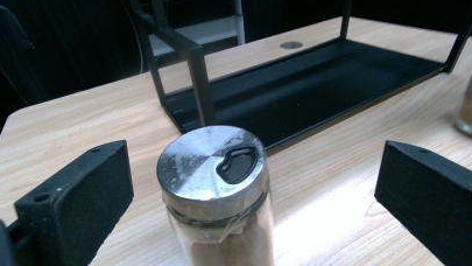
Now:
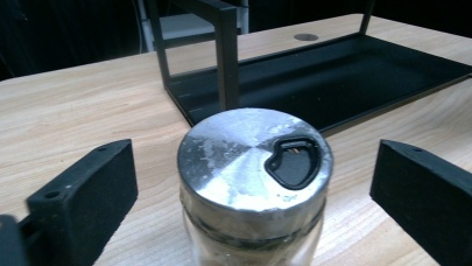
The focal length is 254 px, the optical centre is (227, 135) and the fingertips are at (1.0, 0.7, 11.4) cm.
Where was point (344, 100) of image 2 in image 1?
[321, 104]
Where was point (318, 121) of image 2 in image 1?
[297, 125]
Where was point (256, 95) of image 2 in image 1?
[242, 105]
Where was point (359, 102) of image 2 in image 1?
[334, 104]
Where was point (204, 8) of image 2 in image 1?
[178, 45]
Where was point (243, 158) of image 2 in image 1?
[202, 164]
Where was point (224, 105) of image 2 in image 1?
[203, 121]
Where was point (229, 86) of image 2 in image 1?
[204, 106]
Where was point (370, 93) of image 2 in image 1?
[344, 96]
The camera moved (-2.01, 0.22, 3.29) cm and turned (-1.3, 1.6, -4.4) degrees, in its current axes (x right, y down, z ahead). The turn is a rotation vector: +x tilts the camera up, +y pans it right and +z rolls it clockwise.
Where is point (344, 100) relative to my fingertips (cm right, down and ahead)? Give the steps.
Match in image 1: (321, 104)
Lens distortion: small
Corrected for the turn = (321, 104) rotated by (1.3, -1.6, 4.4) degrees = (316, 105)
Shift in x = 316 − 344 = -28 px
Pixels from centre = 316 − 227 = 89 px
Depth = (focal length × move right − pixels from centre × move ahead) ÷ shift = (254 × (-2.01) − 89 × 3.29) ÷ (-28) = (-510.54 − 292.81) ÷ (-28) = -803.35 ÷ (-28) = 28.7 cm
Right of the camera = (x − centre x) × depth ÷ focal length = (344 − 227) × 28.7 ÷ 254 = 13.2 cm
Down from the camera = (y − centre y) × depth ÷ focal length = (100 − 135) × 28.7 ÷ 254 = -4.0 cm
From the fingertips = (right, down, depth) − fingertips = (13.2, -4.0, 28.7) − (1.0, 0.7, 11.4) = (12.2, -4.7, 17.3) cm
Would the fingertips close on that exact spot? no
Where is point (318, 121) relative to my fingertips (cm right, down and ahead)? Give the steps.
Match in image 1: (297, 125)
Lens distortion: small
Corrected for the turn = (297, 125) rotated by (1.3, -1.6, 4.4) degrees = (290, 124)
Shift in x = 290 − 318 = -28 px
Pixels from centre = 290 − 227 = 63 px
Depth = (focal length × move right − pixels from centre × move ahead) ÷ shift = (254 × (-2.01) − 63 × 3.29) ÷ (-28) = (-510.54 − 207.27) ÷ (-28) = -717.81 ÷ (-28) = 25.6 cm
Right of the camera = (x − centre x) × depth ÷ focal length = (318 − 227) × 25.6 ÷ 254 = 9.2 cm
Down from the camera = (y − centre y) × depth ÷ focal length = (121 − 135) × 25.6 ÷ 254 = -1.4 cm
From the fingertips = (right, down, depth) − fingertips = (9.2, -1.4, 25.6) − (1.0, 0.7, 11.4) = (8.2, -2.1, 14.2) cm
Would the fingertips close on that exact spot? no
